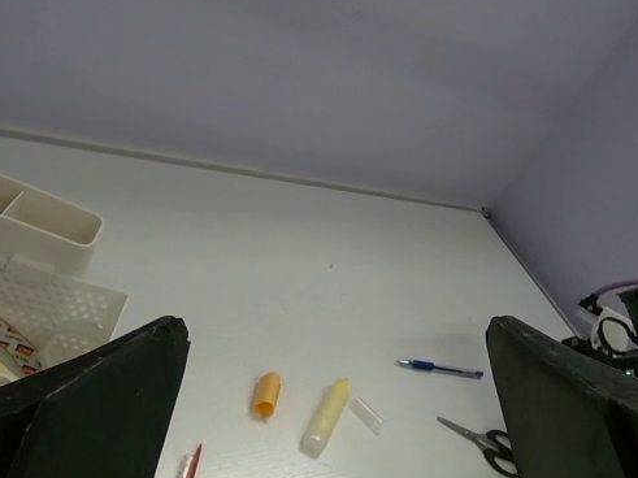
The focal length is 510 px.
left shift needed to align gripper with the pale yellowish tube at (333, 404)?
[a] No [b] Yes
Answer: b
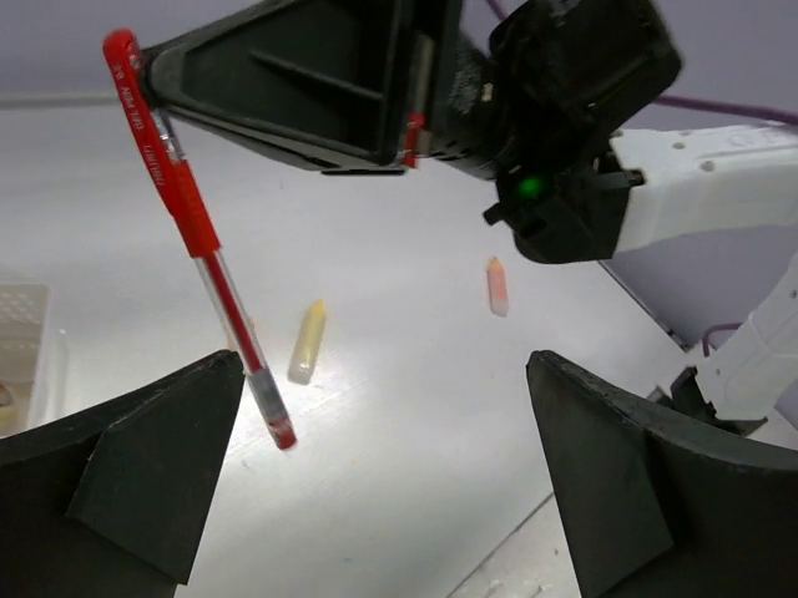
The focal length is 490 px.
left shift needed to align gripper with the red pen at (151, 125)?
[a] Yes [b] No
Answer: a
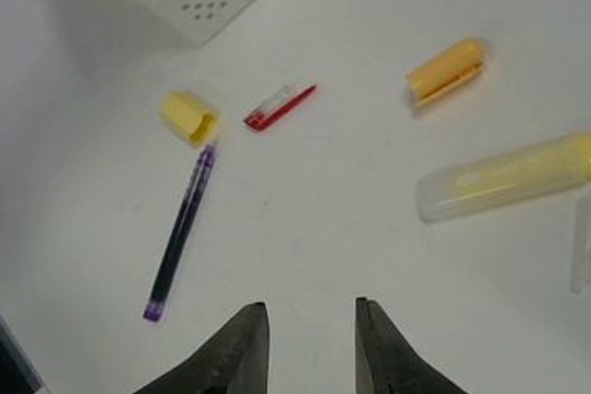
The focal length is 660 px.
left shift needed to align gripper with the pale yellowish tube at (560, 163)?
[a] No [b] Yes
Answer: a
